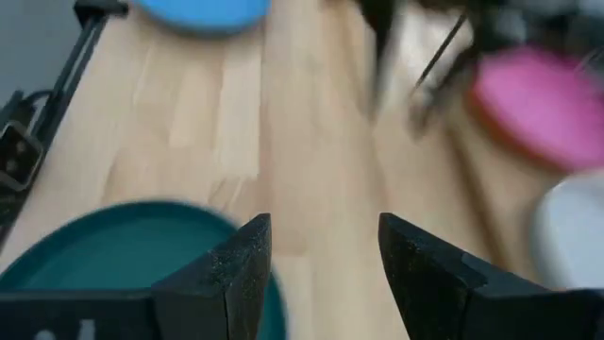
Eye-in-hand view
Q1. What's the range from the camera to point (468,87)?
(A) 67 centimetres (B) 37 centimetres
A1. B

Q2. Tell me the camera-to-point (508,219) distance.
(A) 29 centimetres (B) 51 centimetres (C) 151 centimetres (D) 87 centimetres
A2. A

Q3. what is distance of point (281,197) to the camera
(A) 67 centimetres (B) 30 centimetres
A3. B

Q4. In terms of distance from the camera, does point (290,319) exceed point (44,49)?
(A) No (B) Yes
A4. A

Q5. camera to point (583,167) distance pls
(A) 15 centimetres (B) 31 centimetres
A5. B

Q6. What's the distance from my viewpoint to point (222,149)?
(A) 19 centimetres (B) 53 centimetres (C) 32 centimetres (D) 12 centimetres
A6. C

